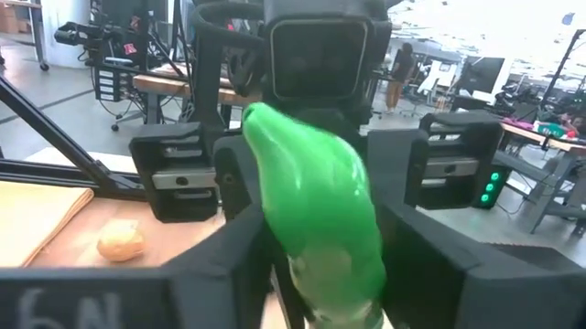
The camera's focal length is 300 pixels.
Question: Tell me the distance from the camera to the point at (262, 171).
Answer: 8.0cm

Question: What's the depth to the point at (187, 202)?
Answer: 16.9cm

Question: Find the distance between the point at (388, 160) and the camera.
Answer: 13.6cm

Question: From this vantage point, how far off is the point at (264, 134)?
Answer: 7.7cm

